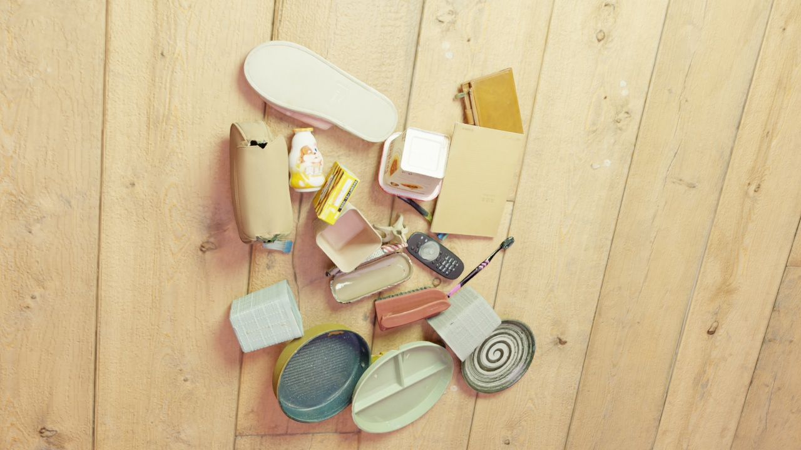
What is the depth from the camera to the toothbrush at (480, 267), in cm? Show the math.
Edge pixels: (446, 295), (513, 237)
True span across the line of sight ≈ 17.9 cm
Span in pixels = √((513 - 446)² + (295 - 237)²) = 89 px
Focal length ≈ 570 px
Distance = focal length × true span / span in pixels = 570 × 17.9 / 89 = 114.6 cm
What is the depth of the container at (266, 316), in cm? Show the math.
Edge pixels: (233, 330), (297, 306)
True span across the line of sight ≈ 12.4 cm
Span in pixels = √((297 - 233)² + (330 - 306)²) = 68 px
Distance = focal length × true span / span in pixels = 570 × 12.4 / 68 = 103.9 cm
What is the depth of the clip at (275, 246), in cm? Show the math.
Edge pixels: (262, 246), (292, 246)
True span across the line of sight ≈ 5.5 cm
Span in pixels = 292 - 262 = 30 px
Distance = focal length × true span / span in pixels = 570 × 5.5 / 30 = 104.5 cm
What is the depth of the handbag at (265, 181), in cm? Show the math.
Edge pixels: (255, 121), (265, 242)
True span across the line of sight ≈ 20.1 cm
Span in pixels = √((265 - 255)² + (242 - 121)²) = 121 px
Distance = focal length × true span / span in pixels = 570 × 20.1 / 121 = 94.7 cm
